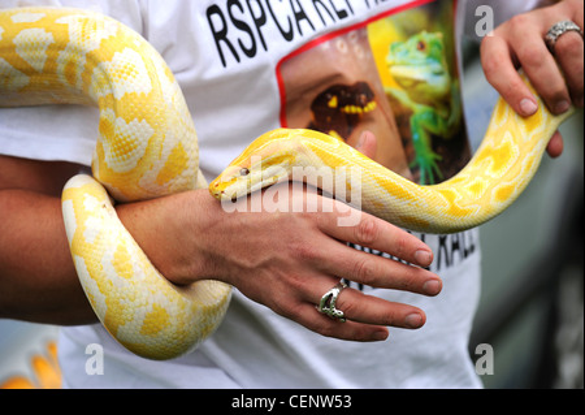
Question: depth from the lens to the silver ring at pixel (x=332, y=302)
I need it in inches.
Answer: 20.9 in.

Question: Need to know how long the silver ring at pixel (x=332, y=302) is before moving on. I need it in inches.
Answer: 0.9 in.

